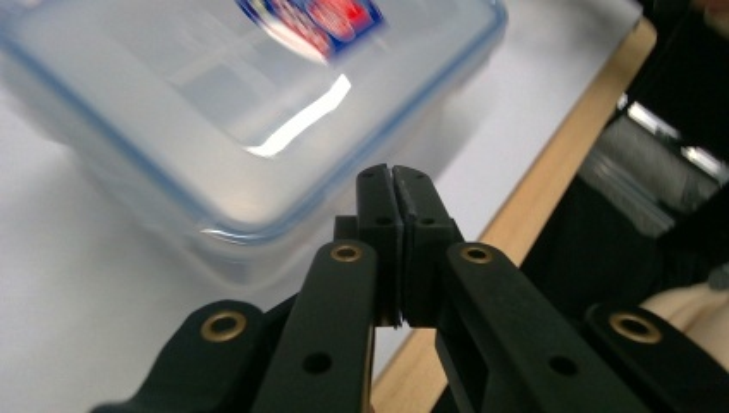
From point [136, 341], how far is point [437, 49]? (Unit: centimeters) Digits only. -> 17.4
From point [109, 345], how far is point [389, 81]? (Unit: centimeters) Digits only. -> 14.9
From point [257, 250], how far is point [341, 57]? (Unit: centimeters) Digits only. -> 8.5
